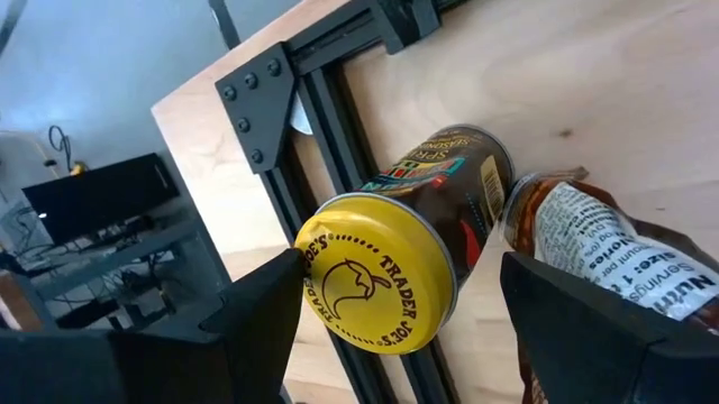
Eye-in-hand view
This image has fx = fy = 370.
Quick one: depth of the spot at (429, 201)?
approx. 4 inches

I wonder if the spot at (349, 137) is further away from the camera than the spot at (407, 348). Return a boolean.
true

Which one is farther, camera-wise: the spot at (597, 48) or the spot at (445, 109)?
the spot at (445, 109)

